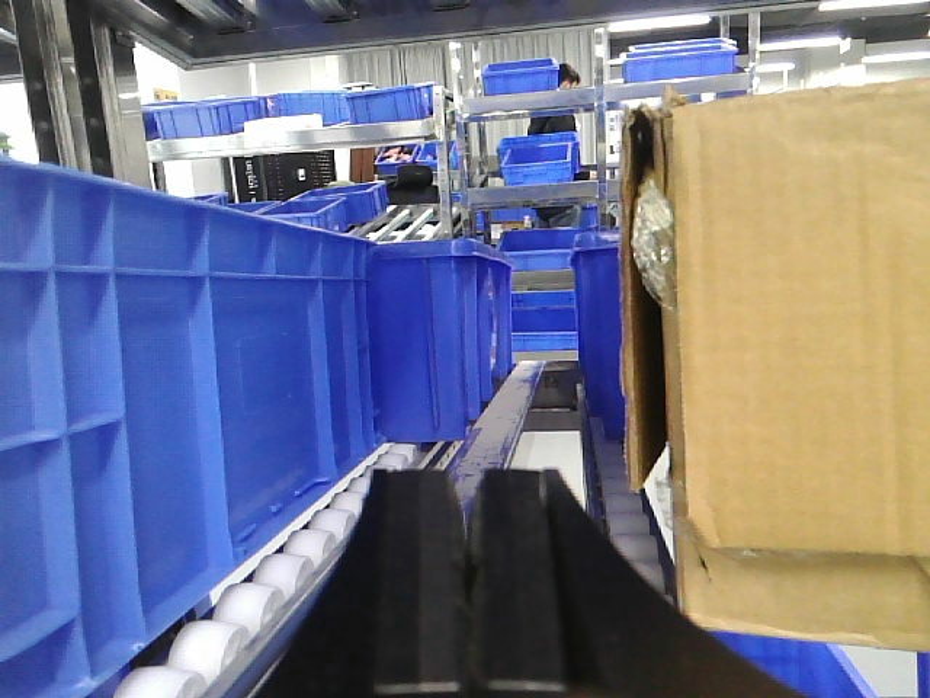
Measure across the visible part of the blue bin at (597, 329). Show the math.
Physical size ~ 15.4 cm
Edges: (594, 234), (601, 418)
Apparent size = sqrt((601 - 594)**2 + (418 - 234)**2) = 184 px
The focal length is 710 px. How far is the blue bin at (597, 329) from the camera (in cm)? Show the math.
Depth = focal length * physical size / apparent size = 710 * 15.4 / 184 = 59.4 cm
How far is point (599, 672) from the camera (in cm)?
6.7
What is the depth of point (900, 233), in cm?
23.8
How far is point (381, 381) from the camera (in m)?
0.597
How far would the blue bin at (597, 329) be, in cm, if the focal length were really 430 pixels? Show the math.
Depth = focal length * physical size / apparent size = 430 * 15.4 / 184 = 36.0 cm
